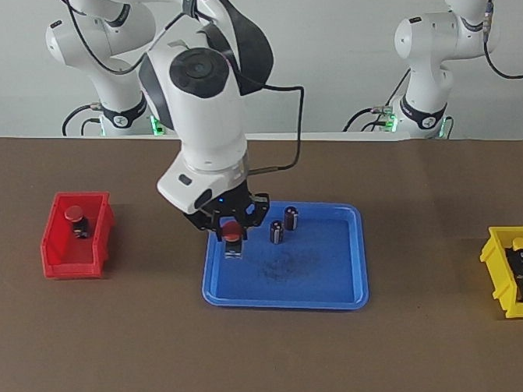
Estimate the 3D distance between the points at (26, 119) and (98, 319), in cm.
135.3
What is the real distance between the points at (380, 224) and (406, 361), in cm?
32.3
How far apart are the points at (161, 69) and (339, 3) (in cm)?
121.7
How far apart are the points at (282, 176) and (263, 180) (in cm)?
4.7
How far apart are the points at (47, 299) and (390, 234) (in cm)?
74.1
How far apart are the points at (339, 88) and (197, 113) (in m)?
1.462
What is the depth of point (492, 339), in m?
0.930
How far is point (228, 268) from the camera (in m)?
1.013
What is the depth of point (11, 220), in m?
1.076
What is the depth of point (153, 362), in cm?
89.5
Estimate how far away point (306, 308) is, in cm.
96.0
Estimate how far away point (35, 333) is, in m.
0.923
